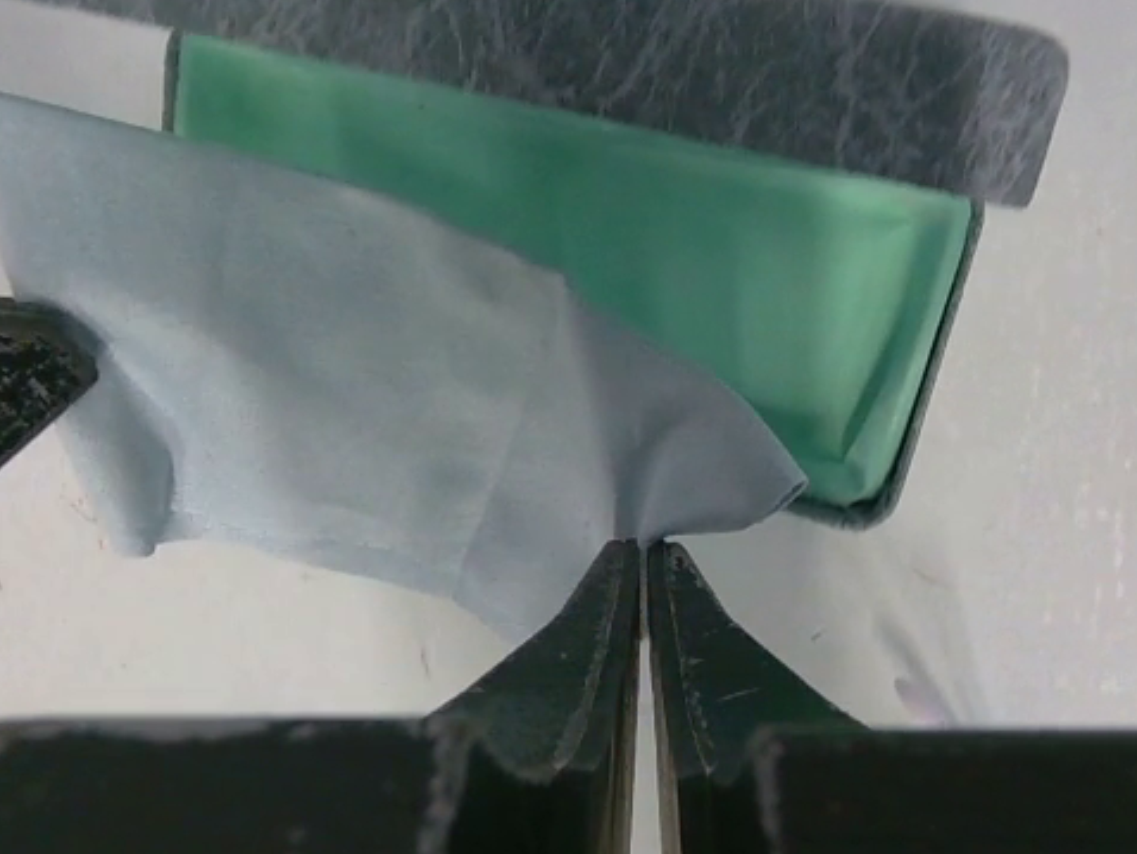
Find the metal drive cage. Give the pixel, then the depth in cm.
I don't see a metal drive cage.
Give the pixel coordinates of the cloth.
(331, 396)
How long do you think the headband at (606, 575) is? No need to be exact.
I can't spot any headband.
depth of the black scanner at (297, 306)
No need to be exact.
I'd need a view that shows the black scanner, and this one doesn't.
